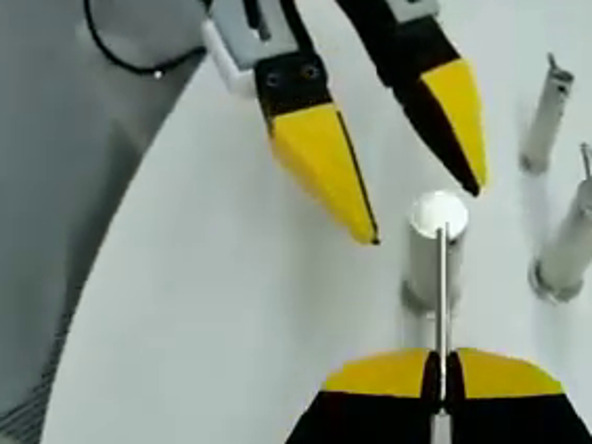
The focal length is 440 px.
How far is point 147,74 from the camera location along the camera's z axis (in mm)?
320

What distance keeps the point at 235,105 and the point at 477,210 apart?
166mm

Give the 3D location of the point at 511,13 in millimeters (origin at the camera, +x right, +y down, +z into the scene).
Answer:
(169, -170, 301)

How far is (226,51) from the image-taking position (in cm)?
14.2

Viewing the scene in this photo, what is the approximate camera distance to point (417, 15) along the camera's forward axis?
0.489 ft

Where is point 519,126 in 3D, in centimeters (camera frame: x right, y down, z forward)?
(12.9, -5.5, 23.1)

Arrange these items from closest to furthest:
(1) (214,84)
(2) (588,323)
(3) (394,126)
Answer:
(2) (588,323) → (3) (394,126) → (1) (214,84)

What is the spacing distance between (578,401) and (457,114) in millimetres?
127

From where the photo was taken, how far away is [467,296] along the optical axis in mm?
182

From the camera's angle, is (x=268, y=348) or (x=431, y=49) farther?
(x=268, y=348)

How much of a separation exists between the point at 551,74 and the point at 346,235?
123mm

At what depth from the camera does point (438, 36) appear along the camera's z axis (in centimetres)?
14.8

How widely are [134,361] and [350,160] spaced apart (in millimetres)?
142

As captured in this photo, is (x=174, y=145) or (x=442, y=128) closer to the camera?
(x=442, y=128)

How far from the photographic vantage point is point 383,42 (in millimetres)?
155

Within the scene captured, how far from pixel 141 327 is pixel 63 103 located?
174 mm

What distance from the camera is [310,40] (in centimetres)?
14.7

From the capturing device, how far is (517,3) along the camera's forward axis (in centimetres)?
31.1

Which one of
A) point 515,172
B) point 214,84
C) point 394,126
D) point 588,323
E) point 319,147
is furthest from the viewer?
point 214,84

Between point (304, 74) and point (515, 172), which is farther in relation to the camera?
point (515, 172)

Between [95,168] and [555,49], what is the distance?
0.354 metres

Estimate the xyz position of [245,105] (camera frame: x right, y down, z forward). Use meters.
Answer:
(-0.034, -0.073, 0.281)

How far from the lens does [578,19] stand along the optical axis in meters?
0.287
